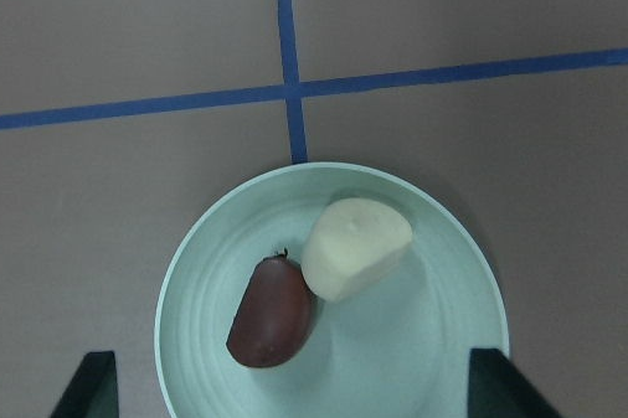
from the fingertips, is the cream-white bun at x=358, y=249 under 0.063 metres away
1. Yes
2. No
2
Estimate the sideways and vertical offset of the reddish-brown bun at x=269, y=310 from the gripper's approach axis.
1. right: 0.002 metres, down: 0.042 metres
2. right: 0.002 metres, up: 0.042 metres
1
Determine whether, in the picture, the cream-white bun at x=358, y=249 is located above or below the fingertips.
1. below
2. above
2
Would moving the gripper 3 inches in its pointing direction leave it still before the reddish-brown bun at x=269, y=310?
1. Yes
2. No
1
